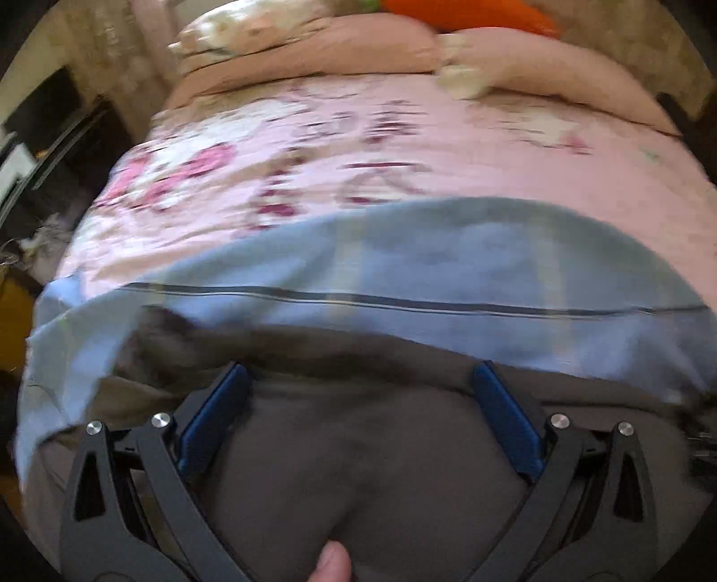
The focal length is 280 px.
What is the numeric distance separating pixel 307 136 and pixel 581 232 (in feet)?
1.022

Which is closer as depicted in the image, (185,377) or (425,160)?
(185,377)

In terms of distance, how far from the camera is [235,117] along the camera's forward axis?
37.9 cm

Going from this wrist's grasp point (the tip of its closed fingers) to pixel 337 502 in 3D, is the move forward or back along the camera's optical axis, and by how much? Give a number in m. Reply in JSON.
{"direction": "back", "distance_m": 0.040}

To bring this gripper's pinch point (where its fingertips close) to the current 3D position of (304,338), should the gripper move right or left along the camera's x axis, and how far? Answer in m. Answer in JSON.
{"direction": "left", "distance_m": 0.029}

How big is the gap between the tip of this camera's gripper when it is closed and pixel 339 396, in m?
0.024

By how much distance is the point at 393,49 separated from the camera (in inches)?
14.74

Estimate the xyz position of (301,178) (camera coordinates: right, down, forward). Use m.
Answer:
(-0.055, -0.103, 0.248)

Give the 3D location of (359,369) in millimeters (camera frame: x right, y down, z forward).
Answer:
(1, 44, 139)

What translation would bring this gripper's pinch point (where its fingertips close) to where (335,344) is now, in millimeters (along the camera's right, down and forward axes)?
(-12, -4, 12)

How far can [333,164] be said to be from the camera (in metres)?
0.255

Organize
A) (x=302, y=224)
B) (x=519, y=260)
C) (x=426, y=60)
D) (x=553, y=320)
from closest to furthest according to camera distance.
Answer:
(x=553, y=320), (x=519, y=260), (x=302, y=224), (x=426, y=60)

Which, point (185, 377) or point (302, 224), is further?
point (302, 224)

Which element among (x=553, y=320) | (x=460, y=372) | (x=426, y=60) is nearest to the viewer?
(x=460, y=372)

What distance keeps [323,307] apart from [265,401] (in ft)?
0.236

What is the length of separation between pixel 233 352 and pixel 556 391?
18.2 centimetres

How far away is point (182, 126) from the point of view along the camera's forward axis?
43.2cm

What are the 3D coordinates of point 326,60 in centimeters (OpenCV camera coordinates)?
(-6.2, -43.5, 39.9)

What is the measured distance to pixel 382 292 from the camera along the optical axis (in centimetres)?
17.9

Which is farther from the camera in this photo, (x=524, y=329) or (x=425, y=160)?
(x=425, y=160)

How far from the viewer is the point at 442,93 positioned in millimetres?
341

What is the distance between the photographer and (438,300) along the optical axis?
0.173 metres

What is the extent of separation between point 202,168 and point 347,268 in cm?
27.0

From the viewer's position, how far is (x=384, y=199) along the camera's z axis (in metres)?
0.218

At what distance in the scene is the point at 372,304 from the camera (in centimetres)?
17.6

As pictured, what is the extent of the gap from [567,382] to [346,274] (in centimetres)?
15.6

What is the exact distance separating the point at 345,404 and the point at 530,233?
0.186 meters
